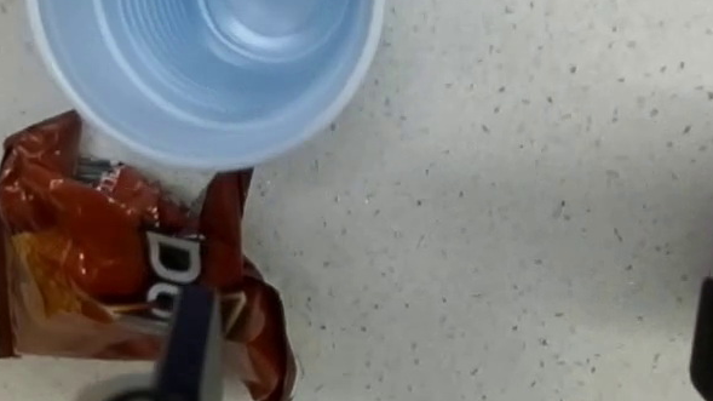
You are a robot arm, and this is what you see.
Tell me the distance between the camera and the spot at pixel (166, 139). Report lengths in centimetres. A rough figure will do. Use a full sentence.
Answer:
In this image, the depth of the spot at pixel (166, 139) is roughly 25 centimeters.
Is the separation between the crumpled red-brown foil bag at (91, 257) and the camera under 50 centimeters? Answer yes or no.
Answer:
Yes
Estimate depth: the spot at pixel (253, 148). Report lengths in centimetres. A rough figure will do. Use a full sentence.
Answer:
Seen from the camera, the spot at pixel (253, 148) lies at a depth of 24 centimeters.
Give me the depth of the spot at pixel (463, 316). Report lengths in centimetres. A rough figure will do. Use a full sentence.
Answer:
The z-distance from the camera to the spot at pixel (463, 316) is 37 centimeters.
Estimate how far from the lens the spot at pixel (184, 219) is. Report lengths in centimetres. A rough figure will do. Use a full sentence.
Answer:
The spot at pixel (184, 219) sits 29 centimeters from the camera.
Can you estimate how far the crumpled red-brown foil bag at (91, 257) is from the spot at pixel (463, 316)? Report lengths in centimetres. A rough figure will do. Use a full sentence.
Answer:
The distance from the spot at pixel (463, 316) to the crumpled red-brown foil bag at (91, 257) is 15 centimeters.
